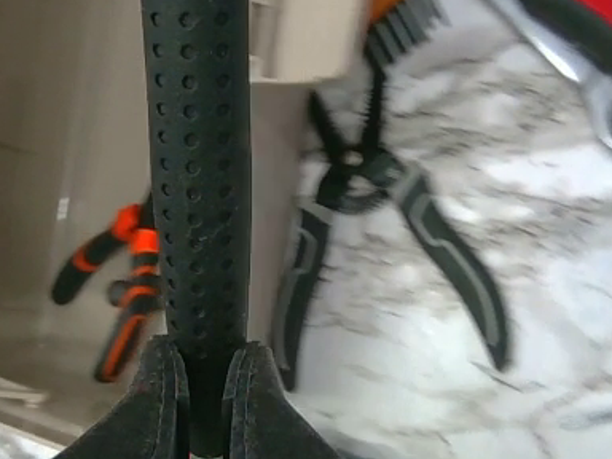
Question: farther from camera: the spot at (445, 450) or the spot at (2, 27)? Use a full sentence.
Answer: Comparing the spot at (2, 27) and the spot at (445, 450), the more distant object is the spot at (2, 27).

Question: farther from camera: the spot at (329, 155) or the spot at (566, 230)? Use a full sentence.
Answer: Comparing the spot at (566, 230) and the spot at (329, 155), the more distant object is the spot at (329, 155).

Question: farther from camera: the spot at (90, 59) or the spot at (488, 91)? Use a full sentence.
Answer: Comparing the spot at (488, 91) and the spot at (90, 59), the more distant object is the spot at (90, 59).

